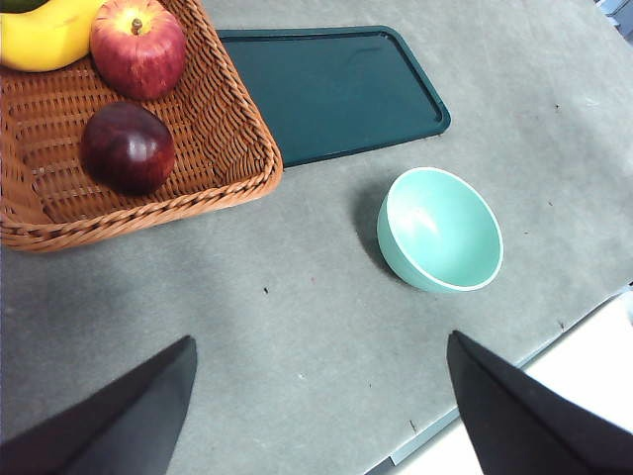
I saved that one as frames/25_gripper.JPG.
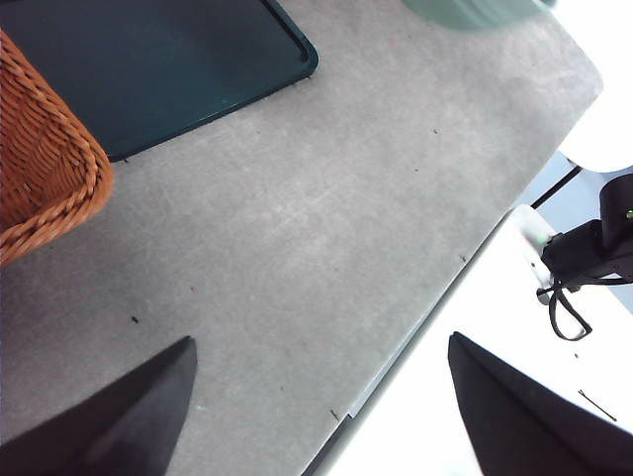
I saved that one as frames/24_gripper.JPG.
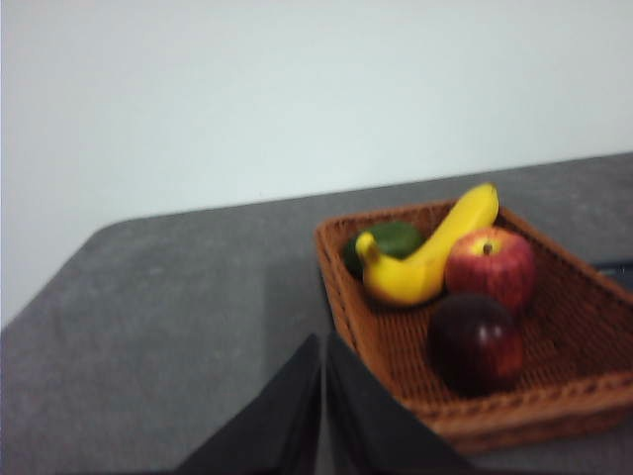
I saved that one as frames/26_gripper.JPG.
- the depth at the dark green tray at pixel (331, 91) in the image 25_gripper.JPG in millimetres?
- Looks like 488 millimeters.
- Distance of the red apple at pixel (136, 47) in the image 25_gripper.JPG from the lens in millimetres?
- Its depth is about 326 millimeters.
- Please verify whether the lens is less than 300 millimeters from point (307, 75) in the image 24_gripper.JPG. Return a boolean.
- false
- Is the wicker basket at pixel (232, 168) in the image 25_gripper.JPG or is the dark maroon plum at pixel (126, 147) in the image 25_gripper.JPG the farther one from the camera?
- The wicker basket.
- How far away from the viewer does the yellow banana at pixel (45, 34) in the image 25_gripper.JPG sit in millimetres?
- That's 319 millimeters.
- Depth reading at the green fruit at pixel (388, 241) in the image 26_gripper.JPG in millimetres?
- About 426 millimeters.
